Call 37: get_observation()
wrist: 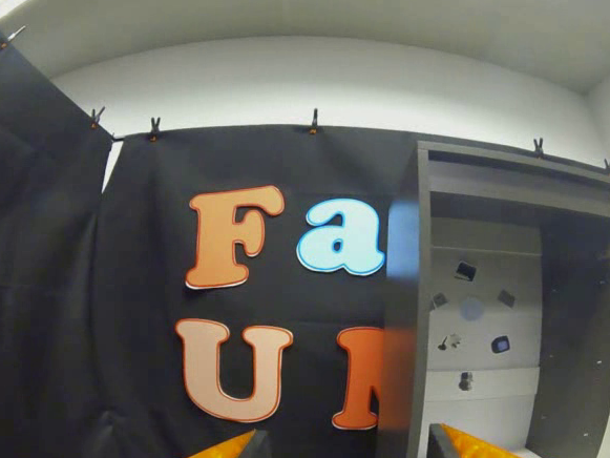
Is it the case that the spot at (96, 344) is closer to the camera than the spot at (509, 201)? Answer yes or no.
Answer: no
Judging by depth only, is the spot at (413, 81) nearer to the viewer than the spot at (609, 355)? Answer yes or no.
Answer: no
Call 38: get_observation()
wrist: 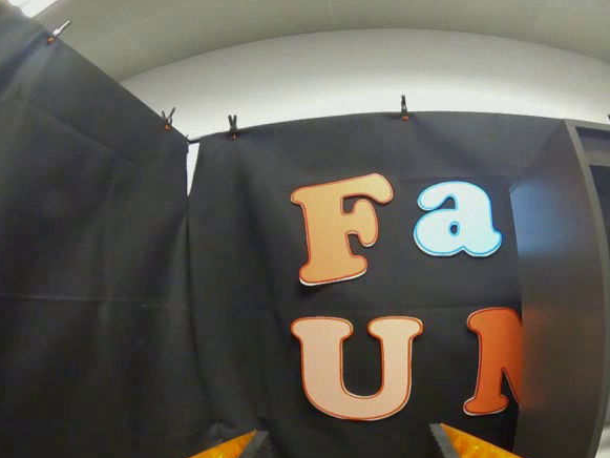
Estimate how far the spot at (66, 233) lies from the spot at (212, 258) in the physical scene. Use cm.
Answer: 45.5 cm
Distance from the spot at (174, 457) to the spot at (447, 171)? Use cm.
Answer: Just about 109.8 cm.
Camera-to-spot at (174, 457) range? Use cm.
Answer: Around 58.1 cm.
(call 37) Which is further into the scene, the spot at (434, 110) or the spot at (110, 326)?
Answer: The spot at (434, 110) is further away.
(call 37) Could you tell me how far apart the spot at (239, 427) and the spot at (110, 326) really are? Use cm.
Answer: Looks like 49.0 cm.
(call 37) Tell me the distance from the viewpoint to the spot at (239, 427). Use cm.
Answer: About 73.4 cm from the camera.
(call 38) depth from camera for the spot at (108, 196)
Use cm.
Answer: Roughly 65.8 cm from the viewpoint.
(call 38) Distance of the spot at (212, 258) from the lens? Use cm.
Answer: That's 92.4 cm.
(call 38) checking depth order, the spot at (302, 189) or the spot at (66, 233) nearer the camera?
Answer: The spot at (66, 233) is the nearer one.
